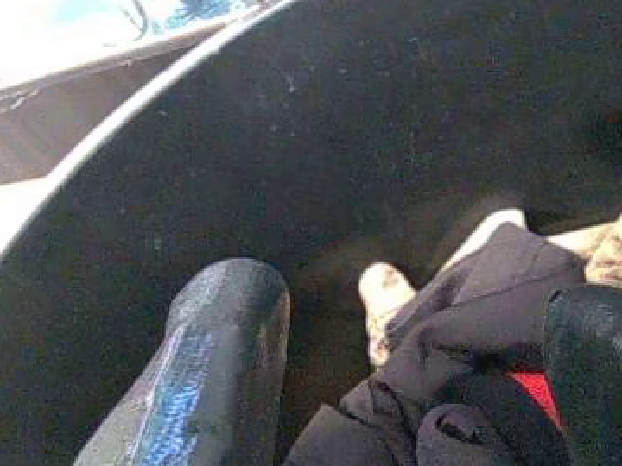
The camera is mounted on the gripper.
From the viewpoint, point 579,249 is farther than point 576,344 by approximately 19.8 cm.
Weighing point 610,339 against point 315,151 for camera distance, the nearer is point 610,339.
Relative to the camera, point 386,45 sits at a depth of 24.9 cm.
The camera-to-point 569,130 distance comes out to 26.1 cm.
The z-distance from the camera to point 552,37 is 23.7 cm.
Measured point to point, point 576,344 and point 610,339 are 1.2 cm apart.
